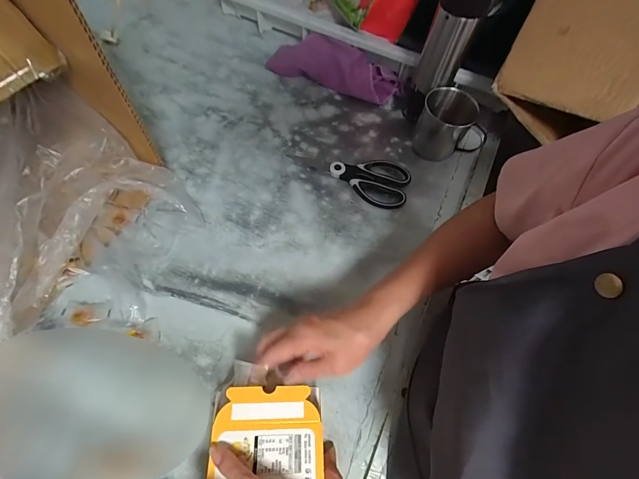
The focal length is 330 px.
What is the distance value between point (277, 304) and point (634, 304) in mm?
325

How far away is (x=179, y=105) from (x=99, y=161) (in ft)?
0.807

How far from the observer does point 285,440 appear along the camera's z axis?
12.29 inches

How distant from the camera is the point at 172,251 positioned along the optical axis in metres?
0.437

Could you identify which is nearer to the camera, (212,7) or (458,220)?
(458,220)

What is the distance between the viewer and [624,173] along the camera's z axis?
21.9 cm

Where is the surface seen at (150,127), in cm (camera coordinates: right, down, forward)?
(-28.6, -19.0, 55.1)

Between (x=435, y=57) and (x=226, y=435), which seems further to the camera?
(x=435, y=57)

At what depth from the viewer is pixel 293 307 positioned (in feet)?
1.337

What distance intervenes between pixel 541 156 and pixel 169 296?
43.9 cm

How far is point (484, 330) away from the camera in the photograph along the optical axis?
0.250m

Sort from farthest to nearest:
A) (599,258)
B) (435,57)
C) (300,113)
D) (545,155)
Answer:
(300,113)
(435,57)
(545,155)
(599,258)

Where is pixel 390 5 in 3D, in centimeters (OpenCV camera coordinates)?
(11.9, -39.0, 54.3)

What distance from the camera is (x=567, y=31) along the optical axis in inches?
16.53

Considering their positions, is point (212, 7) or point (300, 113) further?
point (212, 7)

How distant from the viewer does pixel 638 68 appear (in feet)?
1.300

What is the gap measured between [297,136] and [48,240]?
1.226ft

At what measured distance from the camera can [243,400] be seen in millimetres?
324

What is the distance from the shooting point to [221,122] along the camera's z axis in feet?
1.841

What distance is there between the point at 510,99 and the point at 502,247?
0.847ft

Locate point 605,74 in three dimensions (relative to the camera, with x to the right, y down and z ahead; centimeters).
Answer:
(36.2, -21.0, 41.3)

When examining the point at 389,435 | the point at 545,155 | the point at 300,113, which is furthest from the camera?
the point at 300,113
